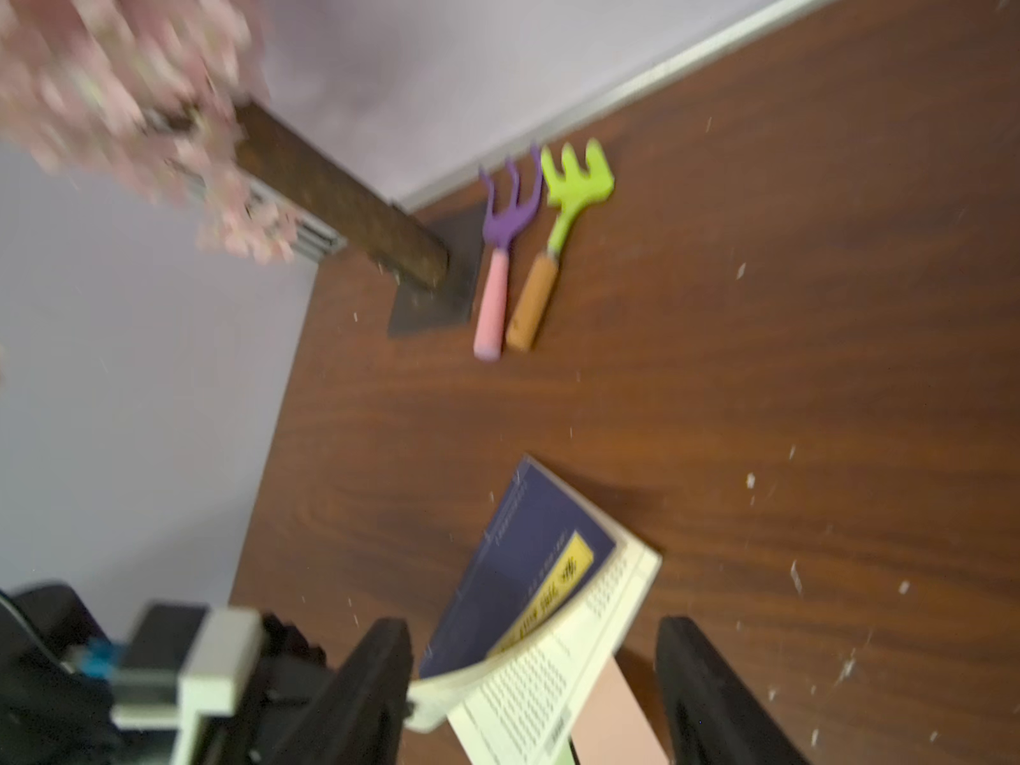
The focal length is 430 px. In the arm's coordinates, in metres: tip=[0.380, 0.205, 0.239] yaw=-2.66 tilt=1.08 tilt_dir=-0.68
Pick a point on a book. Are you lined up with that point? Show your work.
Book: pixel (523, 563)
Going straight down, the gripper lands at: (726, 628)
Offset right in the picture ≈ -0.135 m
Offset up in the picture ≈ 0.039 m
Picture right, in the arm's axes = (cos(yaw), sin(yaw)) = (cos(-2.66), sin(-2.66)) = (-0.886, -0.463)
Picture up, in the arm's axes = (-sin(yaw), cos(yaw)) = (0.463, -0.886)
Move = offset right · picture right + offset up · picture up = -0.135 · (-0.886, -0.463) + 0.039 · (0.463, -0.886) = (0.138, 0.028) m
New position = tip + move = (0.380, 0.205) + (0.138, 0.028) = (0.518, 0.233) m
Distance to move = √(0.138² + 0.028²) = 0.141 m
Lined up (within 0.02 m)? 0.141 ≥ 0.02, so no
